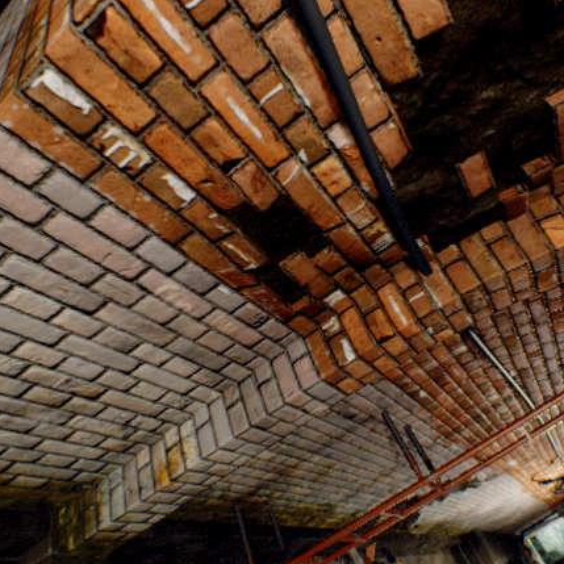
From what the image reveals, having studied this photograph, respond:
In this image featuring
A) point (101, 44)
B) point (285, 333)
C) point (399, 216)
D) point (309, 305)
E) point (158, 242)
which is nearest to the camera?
point (101, 44)

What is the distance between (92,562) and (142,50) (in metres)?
2.38

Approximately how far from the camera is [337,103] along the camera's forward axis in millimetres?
1091

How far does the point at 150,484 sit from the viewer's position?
6.37ft

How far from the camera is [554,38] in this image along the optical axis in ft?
3.38

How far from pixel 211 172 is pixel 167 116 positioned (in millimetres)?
174

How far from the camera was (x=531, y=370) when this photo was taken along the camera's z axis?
293 cm

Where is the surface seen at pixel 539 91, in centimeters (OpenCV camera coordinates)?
(73, -54, 115)

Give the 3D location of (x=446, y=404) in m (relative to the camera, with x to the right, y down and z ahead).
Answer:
(1.18, 0.87, 2.99)

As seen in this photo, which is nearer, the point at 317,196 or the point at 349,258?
the point at 317,196

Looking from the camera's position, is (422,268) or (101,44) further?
(422,268)

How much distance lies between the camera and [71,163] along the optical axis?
102 centimetres

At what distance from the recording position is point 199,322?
1567mm

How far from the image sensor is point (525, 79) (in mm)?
1117

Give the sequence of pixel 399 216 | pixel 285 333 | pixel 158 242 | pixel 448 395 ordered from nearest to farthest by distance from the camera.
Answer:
pixel 158 242
pixel 399 216
pixel 285 333
pixel 448 395

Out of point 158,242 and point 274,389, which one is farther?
point 274,389

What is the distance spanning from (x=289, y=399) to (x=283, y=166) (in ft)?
3.20

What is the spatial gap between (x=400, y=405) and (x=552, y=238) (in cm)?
163

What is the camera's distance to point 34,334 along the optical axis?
136cm

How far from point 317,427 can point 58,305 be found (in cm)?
175

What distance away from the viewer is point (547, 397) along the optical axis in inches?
138

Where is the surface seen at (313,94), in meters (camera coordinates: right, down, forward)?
(0.08, -0.48, 1.06)

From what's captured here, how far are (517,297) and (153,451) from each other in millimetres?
1747
